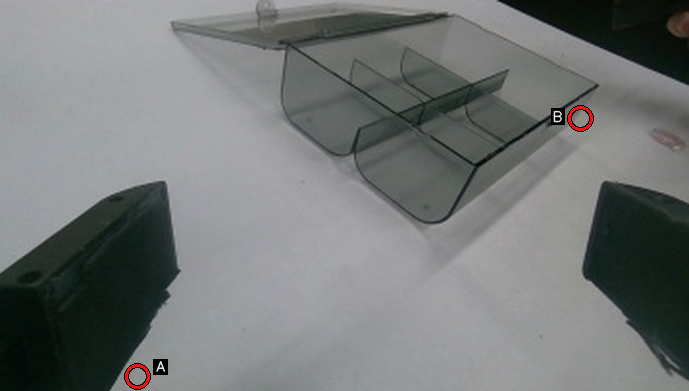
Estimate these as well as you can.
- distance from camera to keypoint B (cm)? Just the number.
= 35.7
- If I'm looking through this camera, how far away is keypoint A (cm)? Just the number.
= 12.6
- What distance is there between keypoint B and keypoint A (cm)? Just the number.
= 37.1
